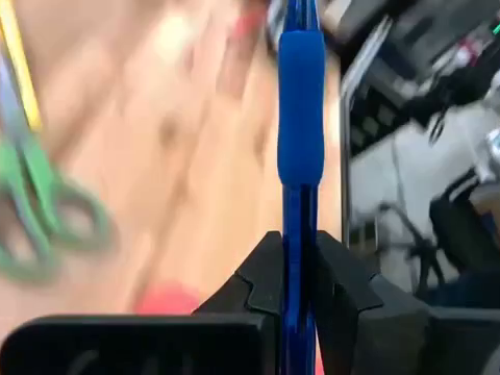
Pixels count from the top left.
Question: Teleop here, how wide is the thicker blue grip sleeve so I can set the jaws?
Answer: About 1.1 cm.

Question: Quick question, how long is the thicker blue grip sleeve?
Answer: About 3.8 cm.

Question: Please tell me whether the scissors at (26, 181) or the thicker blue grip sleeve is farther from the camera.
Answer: The scissors.

